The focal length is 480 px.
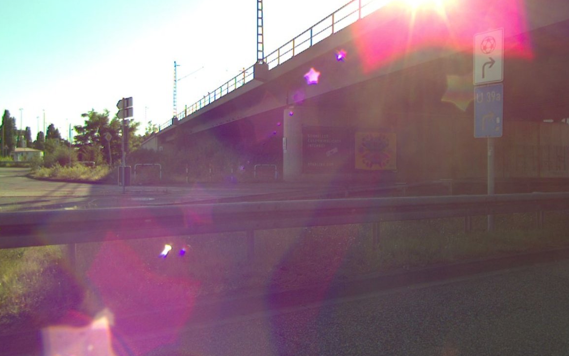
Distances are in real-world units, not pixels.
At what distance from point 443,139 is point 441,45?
792 inches

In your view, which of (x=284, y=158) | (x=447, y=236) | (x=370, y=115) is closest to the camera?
(x=447, y=236)

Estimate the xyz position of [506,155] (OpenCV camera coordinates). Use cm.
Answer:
(1781, -180, 4001)

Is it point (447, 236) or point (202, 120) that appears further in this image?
point (202, 120)

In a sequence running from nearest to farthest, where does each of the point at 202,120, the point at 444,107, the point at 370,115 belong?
the point at 370,115
the point at 444,107
the point at 202,120

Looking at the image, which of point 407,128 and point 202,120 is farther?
point 202,120

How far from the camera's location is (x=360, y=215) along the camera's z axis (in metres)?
6.21

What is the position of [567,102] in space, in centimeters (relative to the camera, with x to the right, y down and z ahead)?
(1958, -505, 3443)

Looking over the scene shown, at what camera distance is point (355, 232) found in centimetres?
746

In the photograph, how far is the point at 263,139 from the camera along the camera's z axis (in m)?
76.2

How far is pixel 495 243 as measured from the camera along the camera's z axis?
286 inches

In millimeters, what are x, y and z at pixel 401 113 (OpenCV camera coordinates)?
(8271, -4470, 34641)

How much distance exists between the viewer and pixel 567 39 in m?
15.4

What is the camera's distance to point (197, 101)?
53.0 metres

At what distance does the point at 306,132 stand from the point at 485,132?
16391 mm

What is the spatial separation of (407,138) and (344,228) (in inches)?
1118

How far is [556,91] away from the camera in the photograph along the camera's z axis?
27974 millimetres

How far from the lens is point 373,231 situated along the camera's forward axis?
753 cm

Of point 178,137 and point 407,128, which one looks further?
point 178,137

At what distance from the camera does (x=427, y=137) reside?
35.8 m

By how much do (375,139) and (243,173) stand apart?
9793 millimetres

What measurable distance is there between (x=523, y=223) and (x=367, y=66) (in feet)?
47.1

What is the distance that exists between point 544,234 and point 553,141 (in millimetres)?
39572
